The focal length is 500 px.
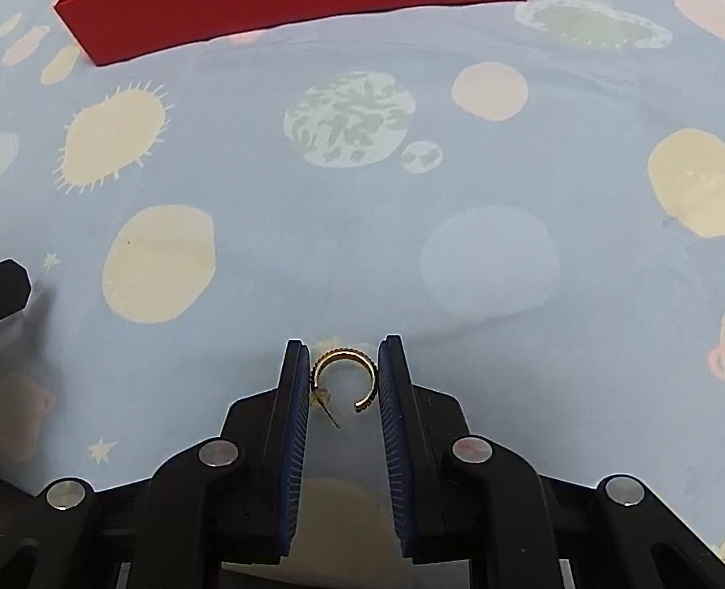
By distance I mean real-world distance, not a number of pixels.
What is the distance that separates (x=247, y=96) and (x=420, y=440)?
0.559 ft

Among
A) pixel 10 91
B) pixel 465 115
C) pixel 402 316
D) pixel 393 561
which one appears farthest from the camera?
pixel 10 91

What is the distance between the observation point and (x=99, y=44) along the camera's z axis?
0.222 meters

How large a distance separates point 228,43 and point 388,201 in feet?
0.433

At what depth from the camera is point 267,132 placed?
0.623 feet

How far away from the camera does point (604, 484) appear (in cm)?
7.3

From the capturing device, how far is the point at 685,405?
0.396 feet

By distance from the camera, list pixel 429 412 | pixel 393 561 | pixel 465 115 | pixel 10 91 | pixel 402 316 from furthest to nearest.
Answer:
1. pixel 10 91
2. pixel 465 115
3. pixel 402 316
4. pixel 393 561
5. pixel 429 412

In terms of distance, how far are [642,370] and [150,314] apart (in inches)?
6.29

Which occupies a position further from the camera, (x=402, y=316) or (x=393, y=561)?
(x=402, y=316)

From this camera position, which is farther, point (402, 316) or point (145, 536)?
point (402, 316)

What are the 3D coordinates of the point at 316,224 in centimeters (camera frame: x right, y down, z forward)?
(-1.6, -2.4, 16.7)

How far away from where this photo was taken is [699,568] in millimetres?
52

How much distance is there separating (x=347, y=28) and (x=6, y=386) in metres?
0.218

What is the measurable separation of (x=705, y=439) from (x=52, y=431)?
0.212 metres

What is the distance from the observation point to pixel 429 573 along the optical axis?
0.389 feet

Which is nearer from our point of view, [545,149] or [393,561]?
[393,561]

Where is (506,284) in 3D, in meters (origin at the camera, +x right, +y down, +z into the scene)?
(0.043, -0.002, 0.147)

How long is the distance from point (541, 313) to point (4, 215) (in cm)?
24.5

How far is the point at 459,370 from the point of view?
139 mm

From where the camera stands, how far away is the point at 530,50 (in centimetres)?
18.3

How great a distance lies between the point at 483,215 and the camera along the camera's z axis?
0.158m

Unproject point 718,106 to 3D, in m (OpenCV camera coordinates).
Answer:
(0.147, -0.071, 0.156)
